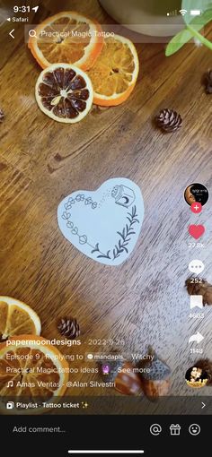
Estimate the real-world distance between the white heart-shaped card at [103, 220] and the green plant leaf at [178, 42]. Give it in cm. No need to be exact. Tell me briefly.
Around 17 centimetres.
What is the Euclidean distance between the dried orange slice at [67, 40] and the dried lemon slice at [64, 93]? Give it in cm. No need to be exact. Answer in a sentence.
That's roughly 5 centimetres.
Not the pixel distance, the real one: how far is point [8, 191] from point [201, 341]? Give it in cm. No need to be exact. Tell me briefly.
About 21 centimetres, straight-line.
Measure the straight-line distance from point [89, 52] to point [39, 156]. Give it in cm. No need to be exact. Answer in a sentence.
They're about 10 centimetres apart.
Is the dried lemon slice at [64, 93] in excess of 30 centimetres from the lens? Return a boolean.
true
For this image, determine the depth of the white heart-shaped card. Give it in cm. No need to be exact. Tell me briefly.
Estimated at 70 centimetres.
